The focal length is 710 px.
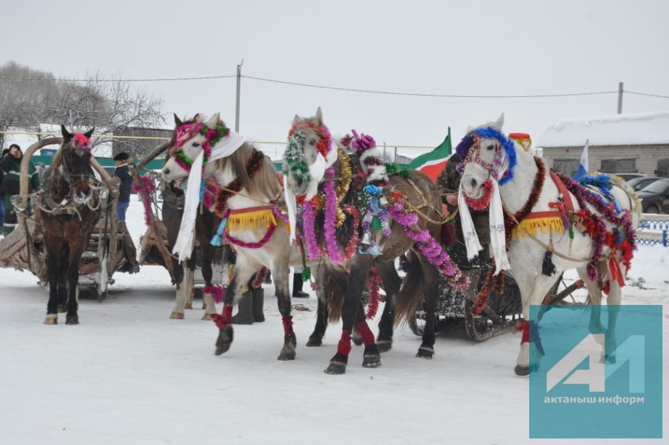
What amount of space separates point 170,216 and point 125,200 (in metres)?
4.54

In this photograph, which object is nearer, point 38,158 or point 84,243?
point 84,243

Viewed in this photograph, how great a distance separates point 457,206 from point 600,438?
3276mm

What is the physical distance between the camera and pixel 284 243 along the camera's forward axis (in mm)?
6859

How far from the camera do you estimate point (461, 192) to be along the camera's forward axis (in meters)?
6.67

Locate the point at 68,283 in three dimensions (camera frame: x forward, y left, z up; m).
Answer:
(8.78, 3.28, -0.74)

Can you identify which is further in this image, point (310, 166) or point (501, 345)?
point (501, 345)

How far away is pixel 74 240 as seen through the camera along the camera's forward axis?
28.1 ft

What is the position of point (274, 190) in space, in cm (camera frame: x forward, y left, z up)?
(693, 58, 31)

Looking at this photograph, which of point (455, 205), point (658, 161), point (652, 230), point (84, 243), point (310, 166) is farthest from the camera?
point (658, 161)

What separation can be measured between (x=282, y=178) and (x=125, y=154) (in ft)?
18.8

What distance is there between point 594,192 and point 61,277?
626 cm

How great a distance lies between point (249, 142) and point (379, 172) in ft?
4.55

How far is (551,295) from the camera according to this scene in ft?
26.8

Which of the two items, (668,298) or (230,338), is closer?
(230,338)

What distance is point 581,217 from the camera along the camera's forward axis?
6.46 metres

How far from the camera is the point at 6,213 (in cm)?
1575

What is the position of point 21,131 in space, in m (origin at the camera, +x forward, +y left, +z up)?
(39.12, 17.17, 5.00)

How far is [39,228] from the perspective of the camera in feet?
32.1

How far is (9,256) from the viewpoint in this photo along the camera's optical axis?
10164mm

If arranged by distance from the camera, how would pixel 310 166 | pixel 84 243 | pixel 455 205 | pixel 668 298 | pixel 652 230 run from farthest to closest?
pixel 652 230
pixel 668 298
pixel 84 243
pixel 455 205
pixel 310 166

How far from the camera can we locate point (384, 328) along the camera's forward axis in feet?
25.0

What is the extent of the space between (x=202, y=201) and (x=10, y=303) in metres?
4.45
